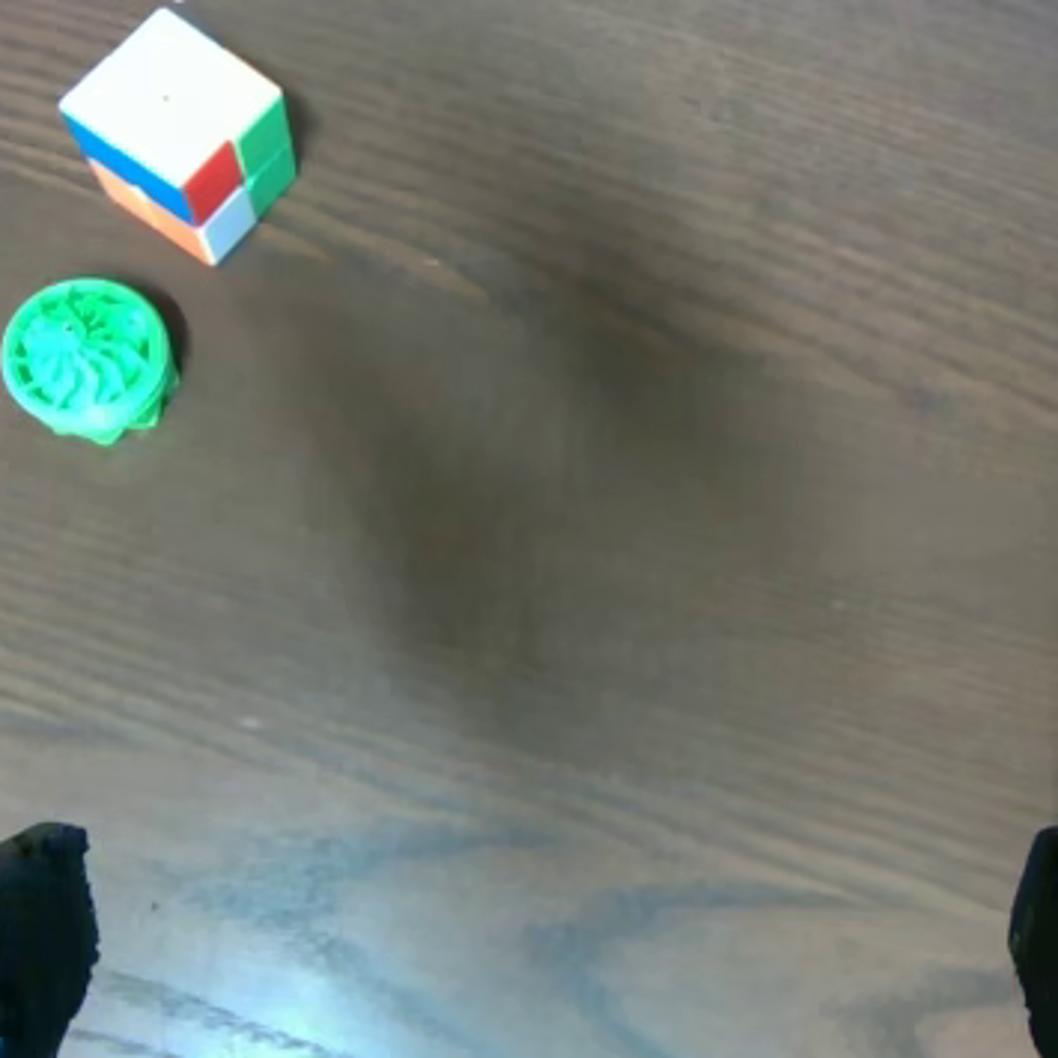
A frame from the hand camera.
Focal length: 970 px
<question>Judging by the image, how wide do you think the green round toy at pixel <87, 359> is?</question>
<answer>0.051 meters</answer>
<question>Can you tell how far the green round toy at pixel <87, 359> is from the camera?</question>
<answer>0.312 meters</answer>
<question>The colourful cube at pixel <171, 114> and the green round toy at pixel <87, 359>: distance?</question>
<answer>0.082 meters</answer>
